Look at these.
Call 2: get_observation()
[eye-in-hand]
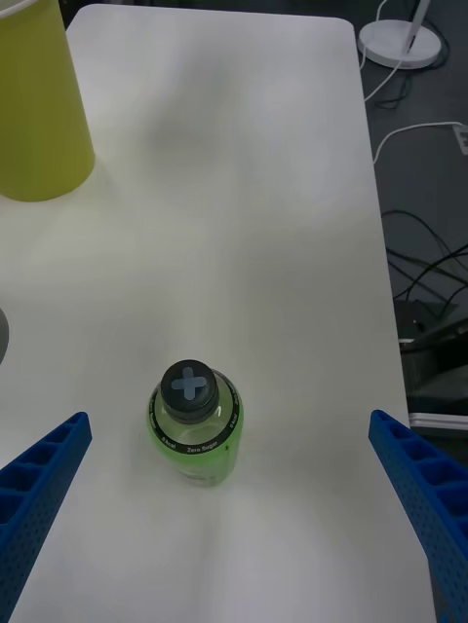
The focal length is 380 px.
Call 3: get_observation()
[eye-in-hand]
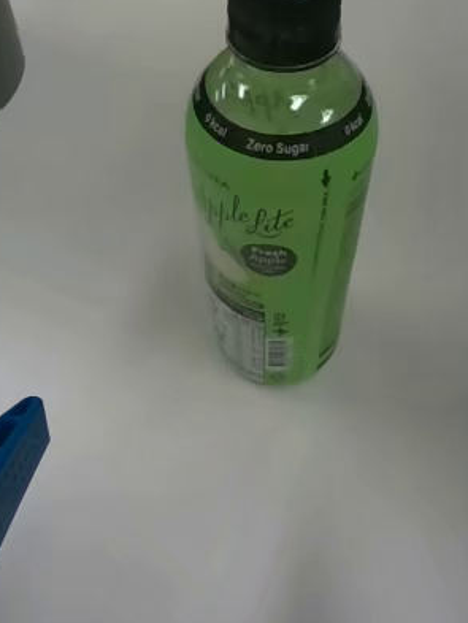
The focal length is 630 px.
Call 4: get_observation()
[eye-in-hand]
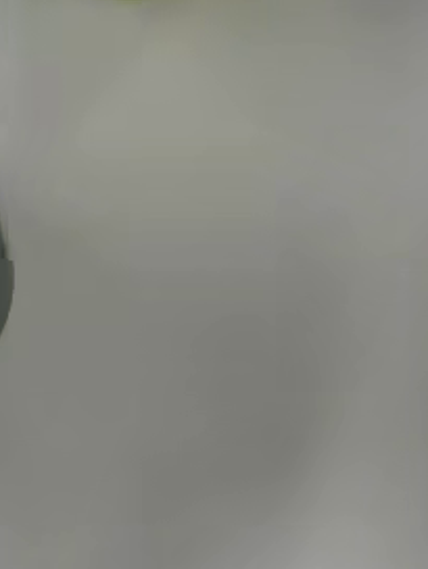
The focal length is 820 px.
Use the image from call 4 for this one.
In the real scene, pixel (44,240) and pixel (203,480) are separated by 17.0 centimeters, point to point.
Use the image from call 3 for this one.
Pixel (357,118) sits 17.9 centimeters from the camera.
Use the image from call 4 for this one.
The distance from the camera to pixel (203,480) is 42.3 centimeters.
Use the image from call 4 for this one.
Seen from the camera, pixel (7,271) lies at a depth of 45.6 centimeters.
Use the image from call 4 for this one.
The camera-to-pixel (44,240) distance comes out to 48.7 centimeters.
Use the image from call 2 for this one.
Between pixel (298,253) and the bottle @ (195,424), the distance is 34.8 centimeters.
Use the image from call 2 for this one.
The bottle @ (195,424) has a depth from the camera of 21.1 centimeters.
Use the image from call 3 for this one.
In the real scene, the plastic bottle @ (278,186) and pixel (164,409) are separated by 16.4 centimeters, point to point.
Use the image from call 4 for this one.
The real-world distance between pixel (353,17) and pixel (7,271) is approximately 28.3 centimeters.
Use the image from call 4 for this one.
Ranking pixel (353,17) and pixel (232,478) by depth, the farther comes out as pixel (353,17).
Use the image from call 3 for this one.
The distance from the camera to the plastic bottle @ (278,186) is 18.1 centimeters.
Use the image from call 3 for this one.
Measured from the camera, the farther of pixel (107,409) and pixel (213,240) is pixel (107,409).
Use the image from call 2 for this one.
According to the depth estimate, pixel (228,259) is 50.4 centimeters from the camera.
